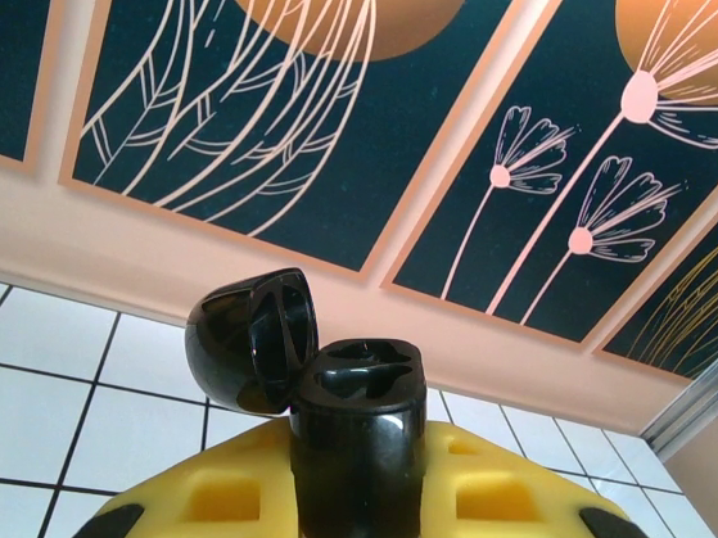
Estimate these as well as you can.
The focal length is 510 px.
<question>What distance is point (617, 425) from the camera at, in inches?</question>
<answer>32</answer>
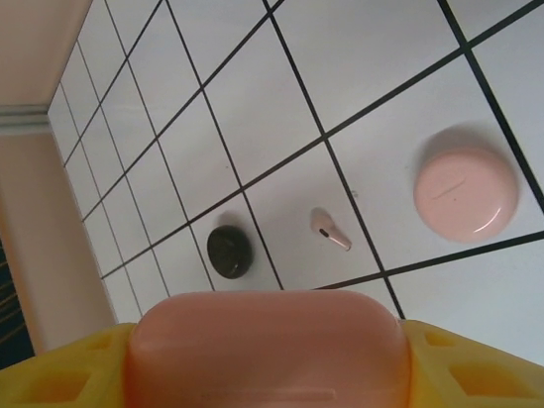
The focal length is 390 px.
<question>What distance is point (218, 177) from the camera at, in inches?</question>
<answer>14</answer>
